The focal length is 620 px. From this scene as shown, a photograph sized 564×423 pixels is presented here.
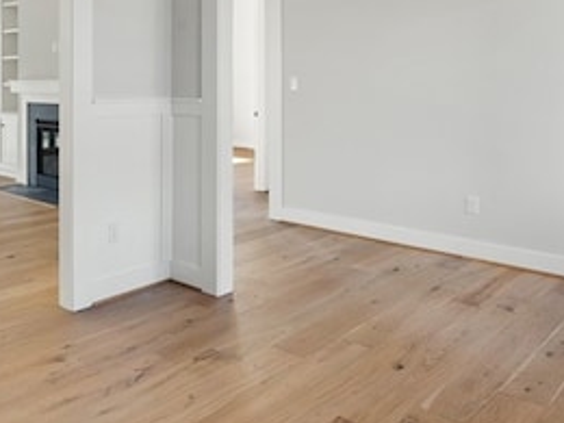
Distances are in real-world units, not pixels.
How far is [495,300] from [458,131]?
1.29m

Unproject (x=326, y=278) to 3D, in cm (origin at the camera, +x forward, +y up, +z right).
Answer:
(399, -39, 24)

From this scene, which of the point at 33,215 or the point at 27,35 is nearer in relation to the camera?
the point at 33,215

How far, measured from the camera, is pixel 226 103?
347 centimetres

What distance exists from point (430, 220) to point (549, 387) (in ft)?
6.79

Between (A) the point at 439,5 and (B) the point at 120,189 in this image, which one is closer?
(B) the point at 120,189

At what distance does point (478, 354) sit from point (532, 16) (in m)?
2.29

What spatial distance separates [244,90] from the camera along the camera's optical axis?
33.6ft

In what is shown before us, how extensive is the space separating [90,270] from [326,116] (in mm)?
2539

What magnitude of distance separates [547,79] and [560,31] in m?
0.30

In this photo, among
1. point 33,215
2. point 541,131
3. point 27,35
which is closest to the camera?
point 541,131

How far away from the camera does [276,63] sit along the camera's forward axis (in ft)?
17.6

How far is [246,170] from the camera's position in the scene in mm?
8420

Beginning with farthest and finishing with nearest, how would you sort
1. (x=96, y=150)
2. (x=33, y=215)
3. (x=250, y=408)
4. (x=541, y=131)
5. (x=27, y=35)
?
(x=27, y=35)
(x=33, y=215)
(x=541, y=131)
(x=96, y=150)
(x=250, y=408)

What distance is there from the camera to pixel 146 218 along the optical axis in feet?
11.8

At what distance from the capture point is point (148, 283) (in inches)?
144

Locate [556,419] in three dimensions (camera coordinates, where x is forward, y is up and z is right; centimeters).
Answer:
(253, -72, 95)

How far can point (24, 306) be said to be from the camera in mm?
3244

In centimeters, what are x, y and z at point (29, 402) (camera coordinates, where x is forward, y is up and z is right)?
(231, -71, -95)

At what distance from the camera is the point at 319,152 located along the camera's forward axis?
5.20 meters

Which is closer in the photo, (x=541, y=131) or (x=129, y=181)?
(x=129, y=181)

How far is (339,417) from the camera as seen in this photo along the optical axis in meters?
2.40

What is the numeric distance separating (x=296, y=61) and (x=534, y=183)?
203cm
